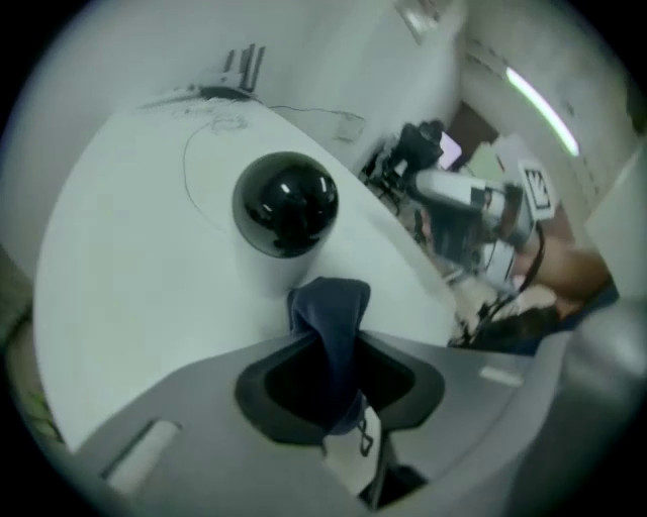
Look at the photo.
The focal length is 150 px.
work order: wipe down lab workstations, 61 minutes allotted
> Tell me which of pixel <272, 184> and the limp cloth located at <329, 303> sits nearer to the lens. Answer in JSON.
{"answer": "pixel <272, 184>"}
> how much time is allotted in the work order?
it allots 61 minutes.
> What depth does the camera see pixel <437, 341> at (inches)? Answer in JSON.
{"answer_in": 7.9}
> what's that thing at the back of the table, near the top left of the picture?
it looks like a small white device with a few dark upright prongs like antennas, maybe a router.
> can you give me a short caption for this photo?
a gripper's fisheye view over a white table, with another robot arm off to the right.
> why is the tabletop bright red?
it isn't red, the tabletop is white.
